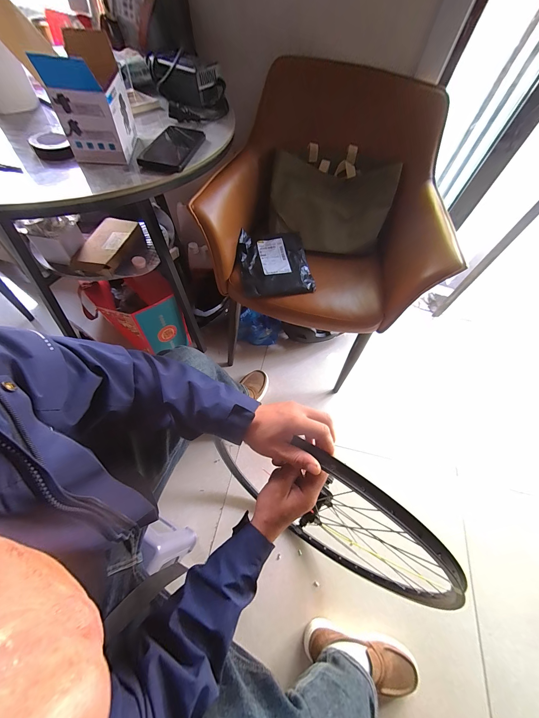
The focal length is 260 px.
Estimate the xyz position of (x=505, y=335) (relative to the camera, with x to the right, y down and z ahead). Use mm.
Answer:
(1129, -108, 1260)

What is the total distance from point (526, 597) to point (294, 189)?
1.355 m

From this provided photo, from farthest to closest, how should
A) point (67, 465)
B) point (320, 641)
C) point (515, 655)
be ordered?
1. point (515, 655)
2. point (320, 641)
3. point (67, 465)

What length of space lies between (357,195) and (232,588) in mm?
936

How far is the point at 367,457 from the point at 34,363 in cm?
95.0

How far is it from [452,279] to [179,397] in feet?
4.408

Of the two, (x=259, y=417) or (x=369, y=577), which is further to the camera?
(x=369, y=577)

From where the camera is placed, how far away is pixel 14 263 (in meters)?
1.221

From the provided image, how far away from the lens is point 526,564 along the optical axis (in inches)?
31.70

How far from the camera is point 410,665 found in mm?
614

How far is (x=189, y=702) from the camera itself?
279mm

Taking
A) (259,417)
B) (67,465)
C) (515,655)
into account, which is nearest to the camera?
(67,465)

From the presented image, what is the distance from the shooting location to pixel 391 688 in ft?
1.936

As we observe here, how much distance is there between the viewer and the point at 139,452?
444 mm

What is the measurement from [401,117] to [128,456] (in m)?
0.989

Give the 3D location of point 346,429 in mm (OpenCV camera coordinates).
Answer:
(293, 267, 985)

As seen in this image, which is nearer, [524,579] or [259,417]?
[259,417]

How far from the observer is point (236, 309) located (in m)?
0.839

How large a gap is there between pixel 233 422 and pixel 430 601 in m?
0.530

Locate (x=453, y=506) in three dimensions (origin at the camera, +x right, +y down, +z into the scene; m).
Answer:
(0.607, 0.488, 0.852)

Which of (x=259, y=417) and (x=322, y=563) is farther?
(x=322, y=563)

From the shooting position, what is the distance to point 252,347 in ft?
3.688

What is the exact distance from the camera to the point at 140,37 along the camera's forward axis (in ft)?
2.190
